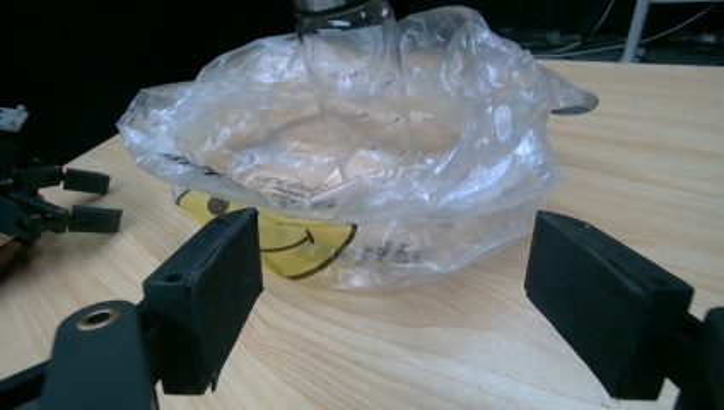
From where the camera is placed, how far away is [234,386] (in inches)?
8.36

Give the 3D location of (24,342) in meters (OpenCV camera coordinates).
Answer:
(-0.253, 0.104, 0.277)

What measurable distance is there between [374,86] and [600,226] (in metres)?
0.168

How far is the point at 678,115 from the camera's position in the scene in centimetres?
29.7

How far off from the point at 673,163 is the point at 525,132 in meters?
0.159

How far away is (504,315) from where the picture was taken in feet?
0.680

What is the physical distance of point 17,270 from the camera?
0.348 metres

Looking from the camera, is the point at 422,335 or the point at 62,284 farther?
the point at 62,284

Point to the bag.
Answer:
[342, 171]

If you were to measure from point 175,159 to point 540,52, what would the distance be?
6.149 ft

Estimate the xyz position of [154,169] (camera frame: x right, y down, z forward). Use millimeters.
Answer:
(-148, -25, 264)

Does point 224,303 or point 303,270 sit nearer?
point 224,303

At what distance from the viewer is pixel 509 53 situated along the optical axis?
210 mm

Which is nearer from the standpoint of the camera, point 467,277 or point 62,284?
point 467,277

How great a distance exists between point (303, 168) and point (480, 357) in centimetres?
23.6

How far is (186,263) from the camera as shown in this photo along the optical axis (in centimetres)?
7.0

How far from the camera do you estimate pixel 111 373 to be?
50mm

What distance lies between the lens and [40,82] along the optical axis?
2.375ft
